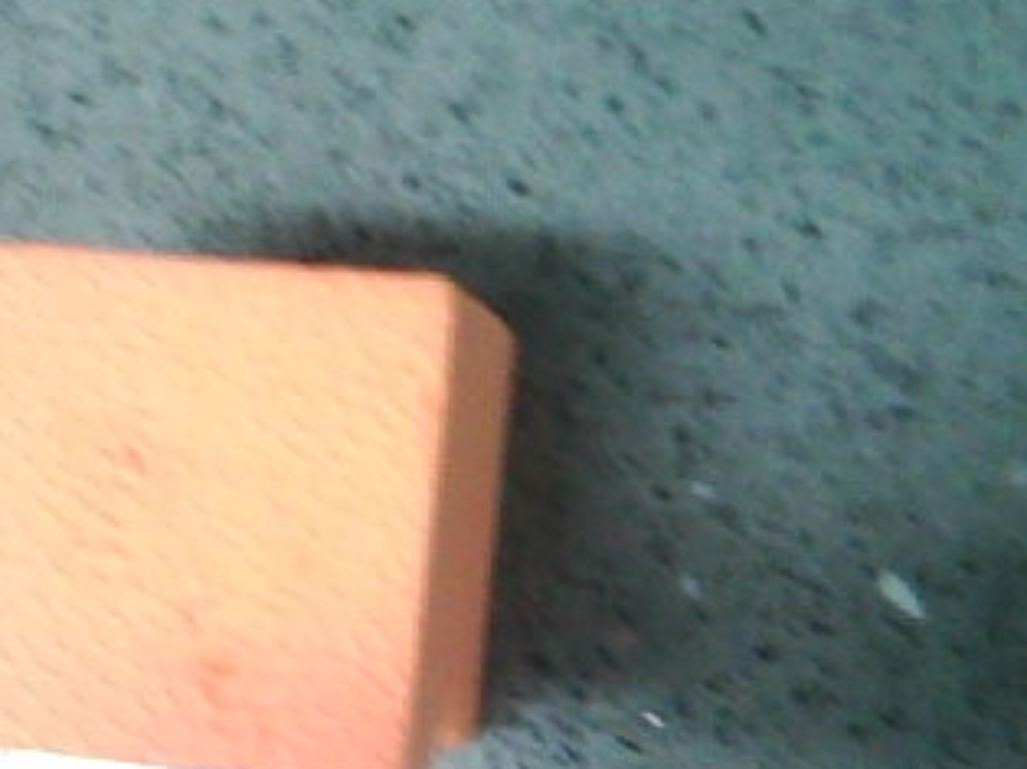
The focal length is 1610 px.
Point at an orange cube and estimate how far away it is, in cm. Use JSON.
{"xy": [214, 472], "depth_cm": 17.9}
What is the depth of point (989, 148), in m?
0.22
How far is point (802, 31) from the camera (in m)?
0.23
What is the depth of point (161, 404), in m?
0.18
